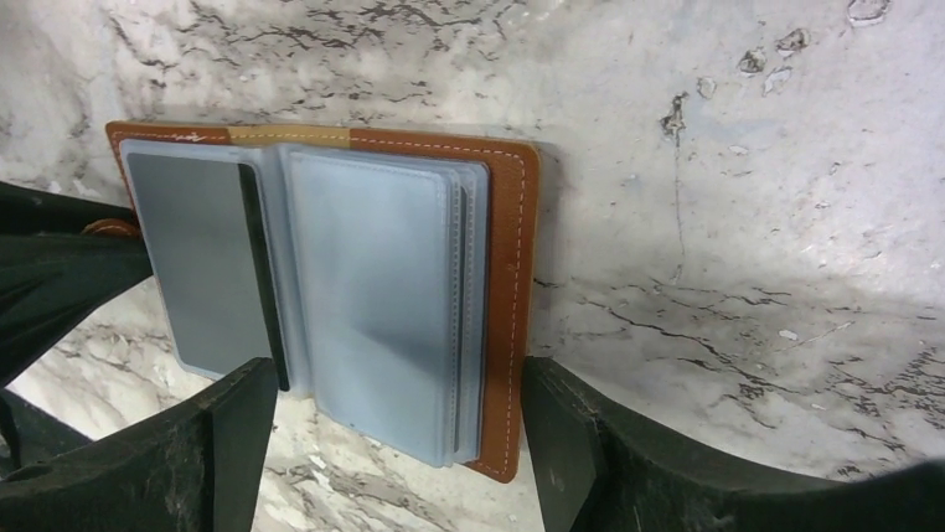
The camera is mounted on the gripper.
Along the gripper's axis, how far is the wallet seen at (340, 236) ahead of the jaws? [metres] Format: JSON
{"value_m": 0.032}
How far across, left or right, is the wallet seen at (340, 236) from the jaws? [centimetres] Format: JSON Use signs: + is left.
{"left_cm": 1.7}
